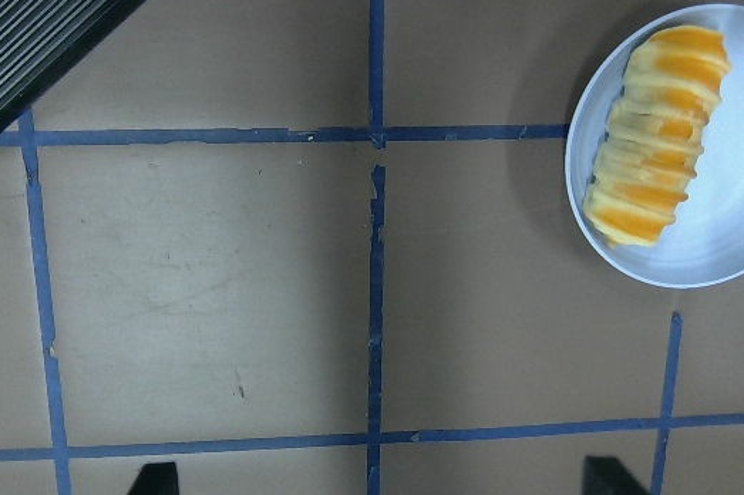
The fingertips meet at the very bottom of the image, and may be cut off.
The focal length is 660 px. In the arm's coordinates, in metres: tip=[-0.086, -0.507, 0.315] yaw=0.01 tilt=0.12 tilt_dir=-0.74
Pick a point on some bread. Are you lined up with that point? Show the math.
Bread: pixel (643, 168)
Where the gripper would land: (305, 232)
Error right in the picture: about 0.226 m
Error up in the picture: about 0.044 m
Picture right, in the arm's axes = (cos(yaw), sin(yaw)) = (cos(0.01), sin(0.01)) = (1.000, 0.010)
Picture up, in the arm's axes = (-sin(yaw), cos(yaw)) = (-0.010, 1.000)
Move = error right * picture right + error up * picture up = 0.226 * (1.000, 0.010) + 0.044 * (-0.010, 1.000) = (0.226, 0.046) m
Target = tip + move = (-0.086, -0.507) + (0.226, 0.046) = (0.140, -0.461) m
Length of the move = sqrt(0.226^2 + 0.046^2) = 0.231 m
Lined up (within 0.02 m)? 0.231 >= 0.02, so no
